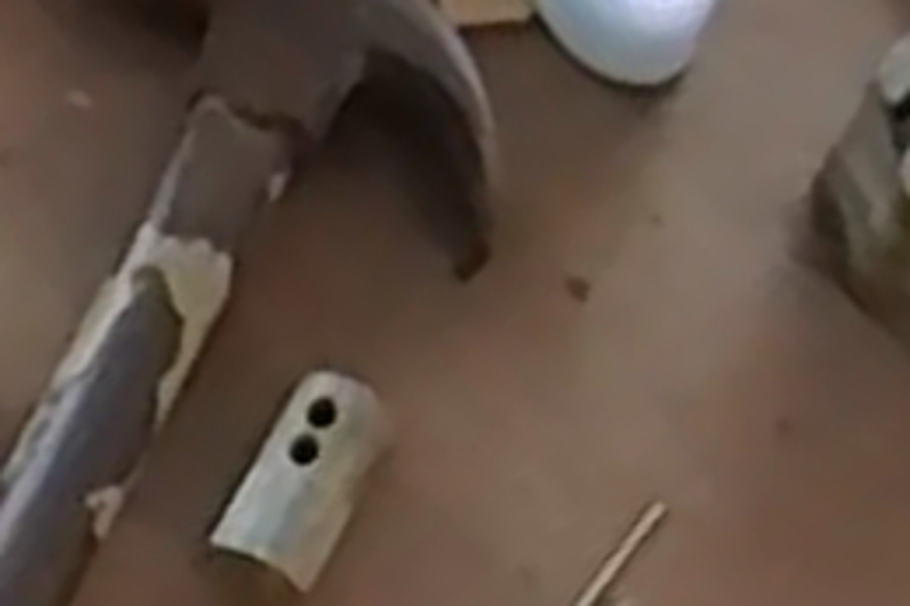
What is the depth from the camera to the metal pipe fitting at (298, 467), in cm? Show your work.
Edge pixels: (354, 378), (259, 568)
Actual size across the view ≈ 5.0 cm
Size in pixels = √((354 − 259)² + (568 − 378)²) = 212 px
Focal length ≈ 2460 px
Depth = focal length × actual size ÷ size in pixels = 2460 × 5.0 ÷ 212 = 58.0 cm
